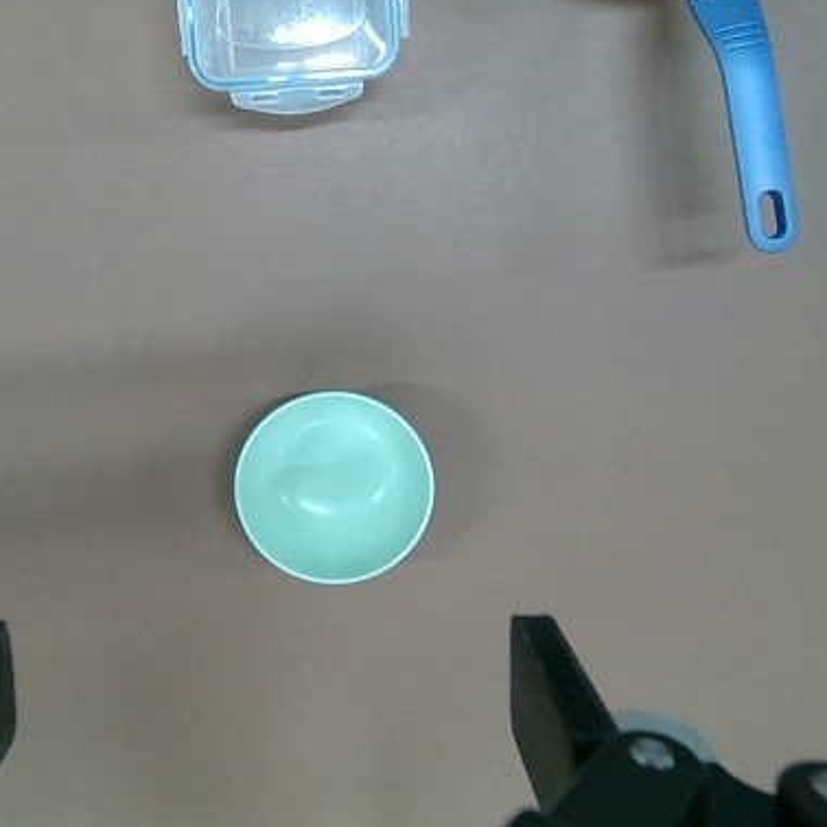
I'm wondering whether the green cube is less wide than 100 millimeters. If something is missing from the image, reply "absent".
absent
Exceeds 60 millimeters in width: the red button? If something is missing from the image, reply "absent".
absent
